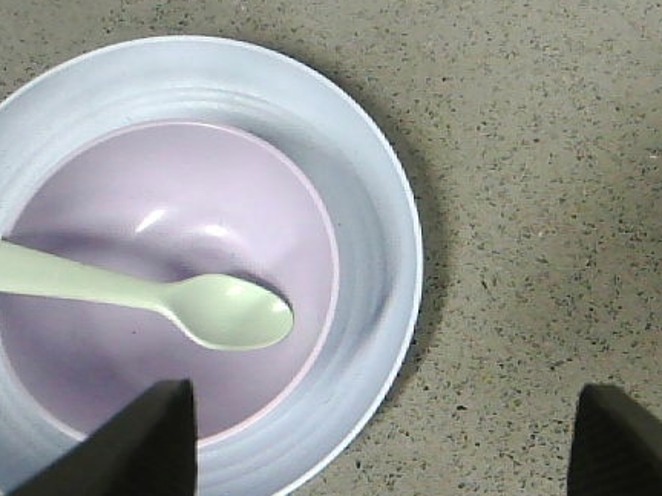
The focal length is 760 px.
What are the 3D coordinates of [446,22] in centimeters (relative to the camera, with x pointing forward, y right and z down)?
(40.8, 6.3, -12.2)

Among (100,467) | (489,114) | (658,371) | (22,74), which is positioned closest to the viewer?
(100,467)

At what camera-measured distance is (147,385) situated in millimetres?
335

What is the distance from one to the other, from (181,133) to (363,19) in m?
0.135

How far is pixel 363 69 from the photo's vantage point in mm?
401

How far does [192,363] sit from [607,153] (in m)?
0.225

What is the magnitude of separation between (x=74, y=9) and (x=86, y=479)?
0.388 m

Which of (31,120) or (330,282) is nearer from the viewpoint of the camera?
(330,282)

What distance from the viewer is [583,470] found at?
0.367 feet

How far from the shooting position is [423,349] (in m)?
0.347

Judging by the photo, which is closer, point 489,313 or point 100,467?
point 100,467

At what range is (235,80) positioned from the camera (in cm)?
37.8

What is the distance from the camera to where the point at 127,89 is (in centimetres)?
38.3

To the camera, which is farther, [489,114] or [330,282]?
[489,114]

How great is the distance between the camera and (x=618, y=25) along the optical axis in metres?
0.400

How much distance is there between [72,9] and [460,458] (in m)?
0.310

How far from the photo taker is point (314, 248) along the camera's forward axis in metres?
0.323

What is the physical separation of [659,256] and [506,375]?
3.75 inches

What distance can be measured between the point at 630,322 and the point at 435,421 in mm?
102

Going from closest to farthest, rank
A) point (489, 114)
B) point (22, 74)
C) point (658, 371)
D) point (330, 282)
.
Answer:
point (330, 282)
point (658, 371)
point (489, 114)
point (22, 74)

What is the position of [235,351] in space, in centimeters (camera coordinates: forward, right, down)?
(33.8, -4.2, 4.5)

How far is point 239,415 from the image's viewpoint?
0.983 feet

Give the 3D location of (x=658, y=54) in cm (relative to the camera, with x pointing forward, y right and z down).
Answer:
(39.2, 17.2, -10.3)
